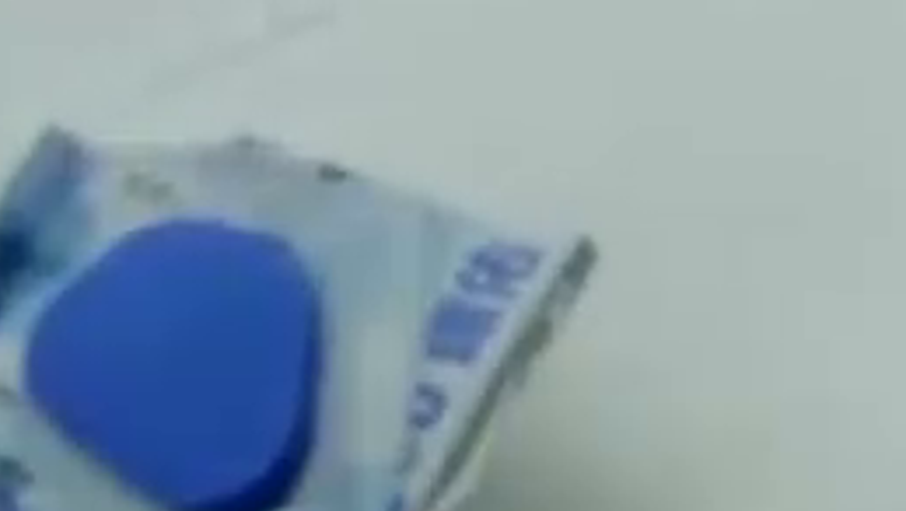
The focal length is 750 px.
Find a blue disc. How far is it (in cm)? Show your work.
Pixel: (173, 358)
Edge pixels: (113, 470), (288, 247)
Size in pixels = √((288 - 113)² + (470 - 247)²) = 283 px
Physical size ≈ 6.9 cm
Depth = focal length × physical size / size in pixels = 750 × 6.9 / 283 = 18.3 cm
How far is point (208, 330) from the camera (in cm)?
17.8
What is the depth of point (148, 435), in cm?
16.6
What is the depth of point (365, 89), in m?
0.34
